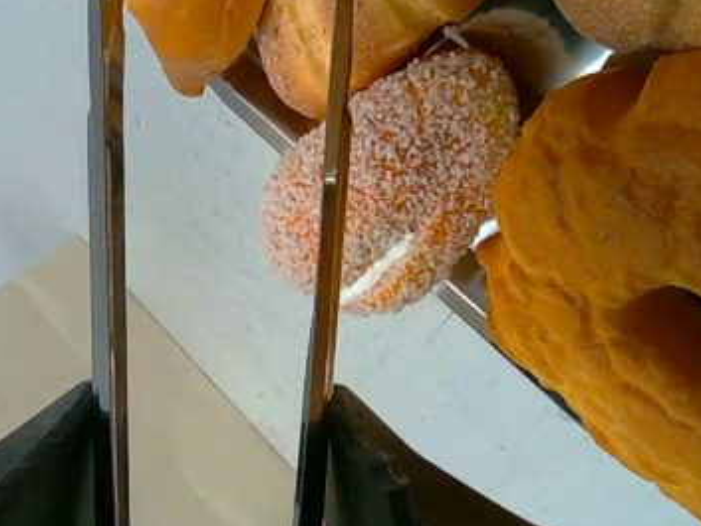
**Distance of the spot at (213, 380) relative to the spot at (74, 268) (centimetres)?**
12.8

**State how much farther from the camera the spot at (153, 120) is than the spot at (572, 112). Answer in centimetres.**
20.6

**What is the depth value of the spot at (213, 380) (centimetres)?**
52.3

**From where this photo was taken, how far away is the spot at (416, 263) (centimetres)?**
23.3

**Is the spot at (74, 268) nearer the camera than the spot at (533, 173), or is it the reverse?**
spot at (533, 173)

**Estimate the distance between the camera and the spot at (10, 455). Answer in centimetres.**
9.6

